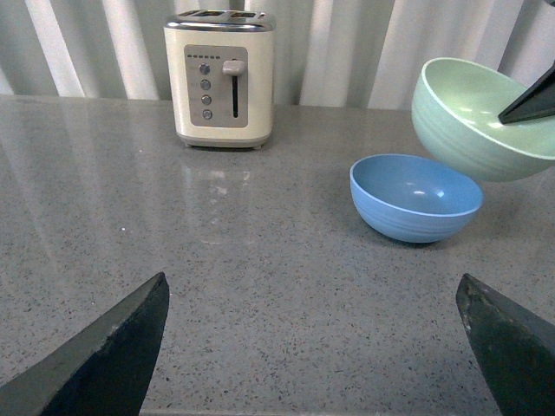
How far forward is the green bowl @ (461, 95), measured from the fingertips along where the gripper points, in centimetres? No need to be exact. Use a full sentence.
Counting only the direction the gripper points, the green bowl @ (461, 95) is ahead of the jaw tips by 30 centimetres.
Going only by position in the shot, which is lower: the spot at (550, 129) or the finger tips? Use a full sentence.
The finger tips are lower in the shot.
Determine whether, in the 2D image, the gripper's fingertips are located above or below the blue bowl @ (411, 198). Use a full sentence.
The gripper's fingertips appear below the blue bowl @ (411, 198) in the 2D image.
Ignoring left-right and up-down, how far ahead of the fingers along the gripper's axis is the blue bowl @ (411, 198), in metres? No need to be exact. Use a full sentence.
The blue bowl @ (411, 198) lies ahead of the gripper tips, along the gripper axis, by 0.29 metres.
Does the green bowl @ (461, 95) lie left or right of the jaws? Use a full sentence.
With the gripper as reference, the green bowl @ (461, 95) sits to the right.
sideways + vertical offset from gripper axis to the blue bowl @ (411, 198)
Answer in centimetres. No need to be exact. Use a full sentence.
The alignment correction needed for the blue bowl @ (411, 198) in the gripper frame is 15 centimetres right and 12 centimetres down.
